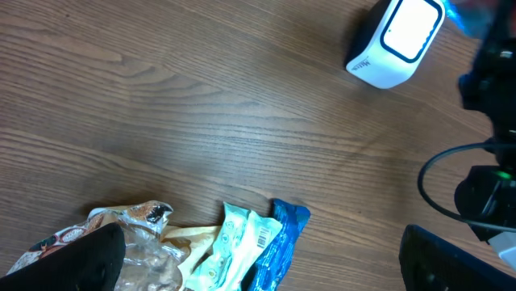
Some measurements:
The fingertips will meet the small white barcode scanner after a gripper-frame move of 19.9 cm to the right, 6.4 cm up and 33.2 cm forward.
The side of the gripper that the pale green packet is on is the left.
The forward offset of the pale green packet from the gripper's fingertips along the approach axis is 17.6 cm.
